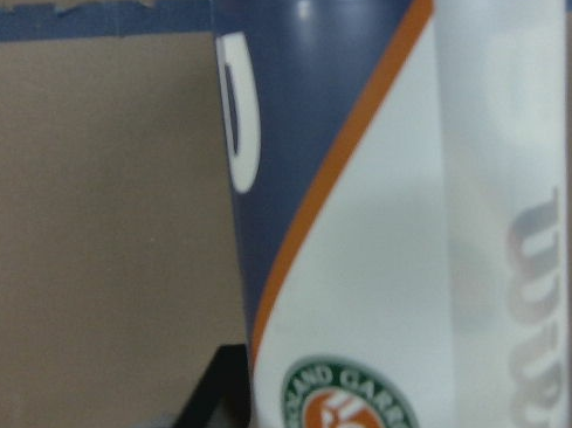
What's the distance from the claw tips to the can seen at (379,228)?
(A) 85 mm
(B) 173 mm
(A)
